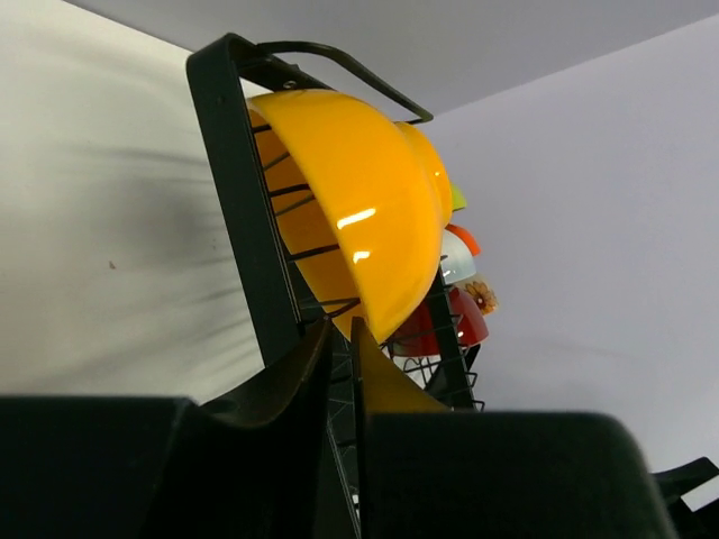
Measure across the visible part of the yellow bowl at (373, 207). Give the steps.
Actual size ~ 9.3 cm
Opposite edges: (324, 90), (390, 332)
Size in the image = sqrt((390 - 324)**2 + (332 - 90)**2) = 251 px
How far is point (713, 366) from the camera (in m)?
0.688
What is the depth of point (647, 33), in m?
0.599
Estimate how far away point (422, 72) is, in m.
0.528
